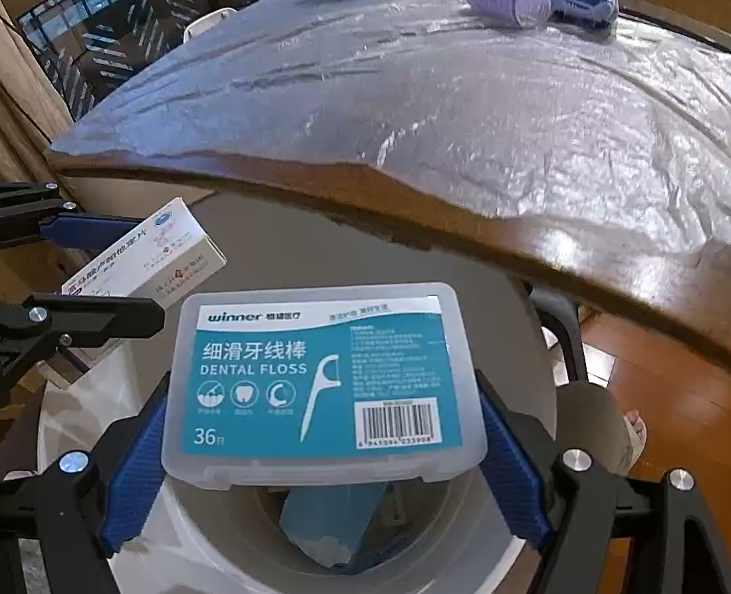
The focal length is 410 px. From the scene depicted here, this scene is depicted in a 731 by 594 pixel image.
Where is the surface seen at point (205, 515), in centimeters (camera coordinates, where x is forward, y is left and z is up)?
(27.1, 12.0, -17.2)

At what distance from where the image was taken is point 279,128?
0.190 m

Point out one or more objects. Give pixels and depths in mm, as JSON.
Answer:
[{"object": "medicine box", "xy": [146, 261], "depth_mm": 148}, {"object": "blue packet", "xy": [585, 1], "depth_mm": 212}, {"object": "floss box", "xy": [318, 380], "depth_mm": 97}]

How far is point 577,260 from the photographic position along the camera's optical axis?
11.9 cm

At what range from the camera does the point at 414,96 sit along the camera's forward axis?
18.8 centimetres

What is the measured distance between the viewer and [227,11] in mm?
980

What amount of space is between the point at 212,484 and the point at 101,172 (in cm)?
24.3

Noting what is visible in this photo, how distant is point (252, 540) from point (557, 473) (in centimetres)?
29.5

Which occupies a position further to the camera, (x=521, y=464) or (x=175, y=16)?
(x=175, y=16)

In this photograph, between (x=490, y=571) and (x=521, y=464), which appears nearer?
(x=521, y=464)

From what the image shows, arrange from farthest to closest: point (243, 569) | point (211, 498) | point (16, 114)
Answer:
point (16, 114) → point (211, 498) → point (243, 569)

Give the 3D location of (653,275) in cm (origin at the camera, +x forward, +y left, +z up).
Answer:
(11.0, -9.4, 0.6)

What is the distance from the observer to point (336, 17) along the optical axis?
0.292m

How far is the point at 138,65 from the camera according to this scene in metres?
1.006

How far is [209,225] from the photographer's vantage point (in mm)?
242

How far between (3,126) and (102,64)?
0.639m

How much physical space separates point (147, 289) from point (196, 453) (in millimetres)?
82

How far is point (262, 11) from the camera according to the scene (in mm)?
358
